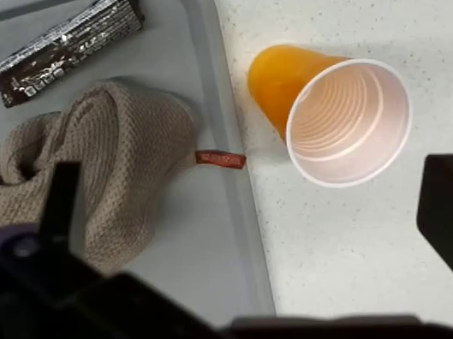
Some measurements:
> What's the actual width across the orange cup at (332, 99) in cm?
approximately 10.5 cm
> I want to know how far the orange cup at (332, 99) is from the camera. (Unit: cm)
approximately 48.3 cm
